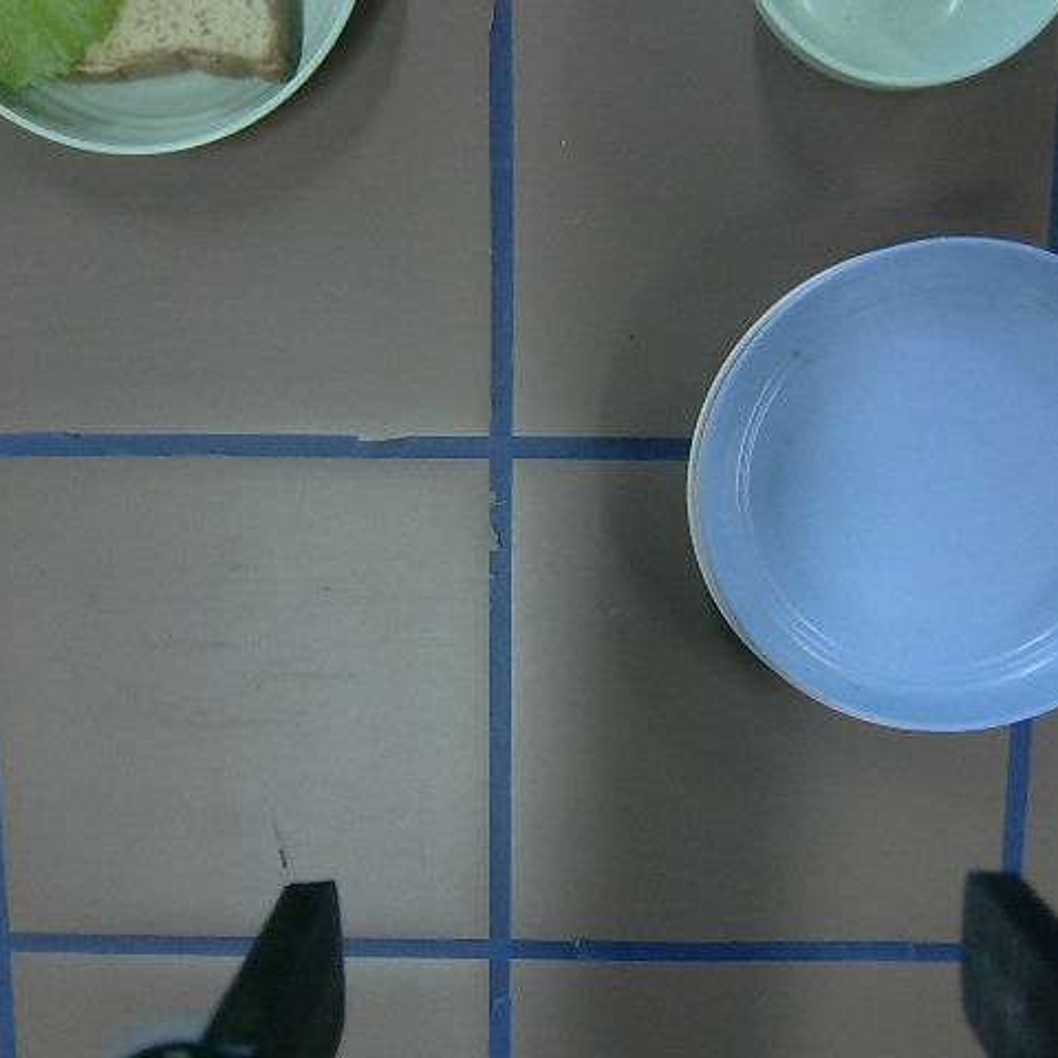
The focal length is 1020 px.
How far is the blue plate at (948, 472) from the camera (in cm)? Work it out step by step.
Physical size ≈ 20.4 cm
Edge pixels: (948, 239), (948, 728)
Apparent size = 728 - 239 = 489 px
Distance = focal length · physical size / apparent size = 1020 · 20.4 / 489 = 42.6 cm
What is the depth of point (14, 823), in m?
0.486
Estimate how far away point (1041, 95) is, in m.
0.439
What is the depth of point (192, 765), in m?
0.481
